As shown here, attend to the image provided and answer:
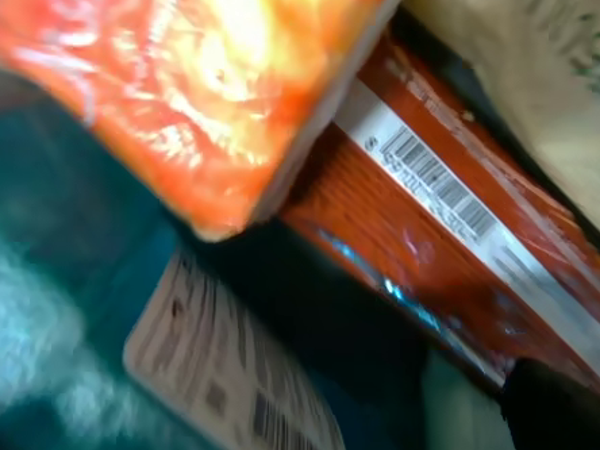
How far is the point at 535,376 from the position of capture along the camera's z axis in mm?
85

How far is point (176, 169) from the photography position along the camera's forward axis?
0.080m

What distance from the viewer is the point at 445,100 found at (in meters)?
0.101

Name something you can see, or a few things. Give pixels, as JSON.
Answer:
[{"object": "orange packet", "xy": [181, 64]}, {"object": "red carton", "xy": [450, 239]}]

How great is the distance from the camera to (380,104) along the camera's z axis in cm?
10.1

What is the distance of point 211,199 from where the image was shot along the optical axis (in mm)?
81

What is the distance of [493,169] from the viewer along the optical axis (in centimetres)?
10.5

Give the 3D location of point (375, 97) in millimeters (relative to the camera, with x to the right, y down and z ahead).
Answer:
(17, -29, 100)

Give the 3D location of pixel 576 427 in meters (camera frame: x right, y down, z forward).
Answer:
(0.046, 0.034, 0.073)

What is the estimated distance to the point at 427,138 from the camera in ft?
0.338

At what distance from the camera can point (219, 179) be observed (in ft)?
0.264
